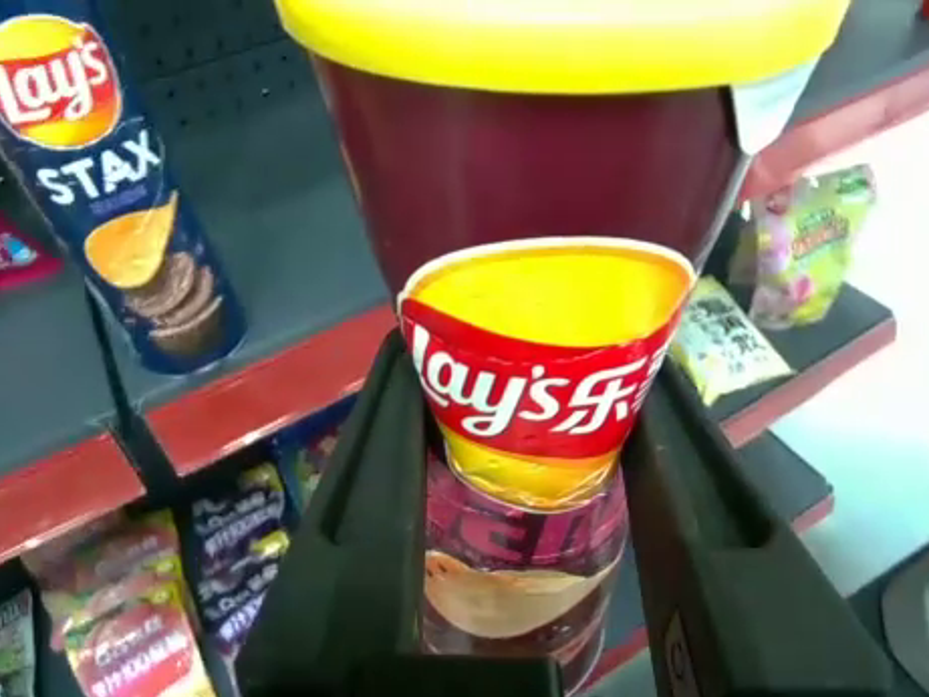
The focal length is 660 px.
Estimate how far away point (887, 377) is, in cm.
145.9
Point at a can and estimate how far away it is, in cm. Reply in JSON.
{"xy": [21, 51], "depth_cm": 24.1}
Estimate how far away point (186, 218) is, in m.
0.321
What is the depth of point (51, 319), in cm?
41.0
